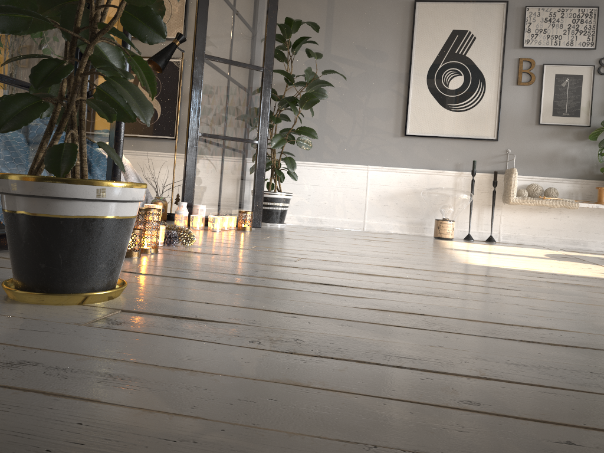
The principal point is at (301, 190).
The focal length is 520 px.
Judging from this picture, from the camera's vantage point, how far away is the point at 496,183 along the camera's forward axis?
4.49m

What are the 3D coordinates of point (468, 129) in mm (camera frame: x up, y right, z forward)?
(544, 1478, 4630)

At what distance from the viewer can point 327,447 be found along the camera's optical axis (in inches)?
24.4

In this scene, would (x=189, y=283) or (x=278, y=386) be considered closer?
(x=278, y=386)

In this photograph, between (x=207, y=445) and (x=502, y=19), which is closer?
(x=207, y=445)

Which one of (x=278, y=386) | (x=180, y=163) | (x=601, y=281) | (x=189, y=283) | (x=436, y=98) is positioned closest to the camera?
(x=278, y=386)

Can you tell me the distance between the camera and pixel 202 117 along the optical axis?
3.70 metres

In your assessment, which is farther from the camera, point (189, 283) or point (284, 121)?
point (284, 121)

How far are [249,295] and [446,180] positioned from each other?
11.6ft

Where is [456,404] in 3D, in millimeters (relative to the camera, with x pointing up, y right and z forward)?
(-322, 233, 784)

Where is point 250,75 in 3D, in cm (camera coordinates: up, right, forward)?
(86, -39, 390)

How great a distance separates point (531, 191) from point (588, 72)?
114cm

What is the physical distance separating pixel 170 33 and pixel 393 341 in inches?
185

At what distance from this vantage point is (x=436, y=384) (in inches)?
34.2

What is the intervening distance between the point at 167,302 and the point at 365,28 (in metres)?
4.05

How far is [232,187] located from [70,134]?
255 centimetres

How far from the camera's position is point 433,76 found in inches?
185

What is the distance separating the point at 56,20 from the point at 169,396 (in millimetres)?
1363

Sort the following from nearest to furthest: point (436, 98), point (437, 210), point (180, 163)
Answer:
point (437, 210)
point (436, 98)
point (180, 163)

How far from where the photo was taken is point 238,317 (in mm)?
1224

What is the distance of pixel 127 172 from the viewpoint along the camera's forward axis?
365 centimetres

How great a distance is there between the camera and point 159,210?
7.22 feet

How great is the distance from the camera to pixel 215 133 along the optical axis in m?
3.76
